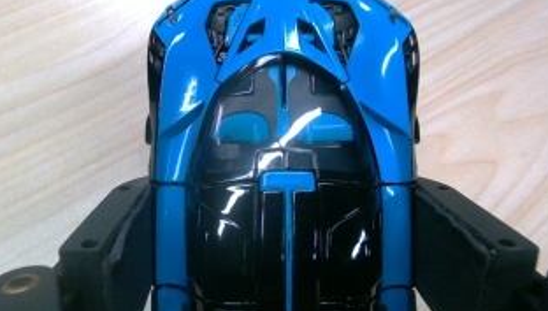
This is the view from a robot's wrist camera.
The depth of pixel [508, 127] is 18 cm.
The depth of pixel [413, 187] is 9 cm.
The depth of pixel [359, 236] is 8 cm.
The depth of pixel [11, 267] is 12 cm.
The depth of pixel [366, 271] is 8 cm.
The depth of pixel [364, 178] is 8 cm.
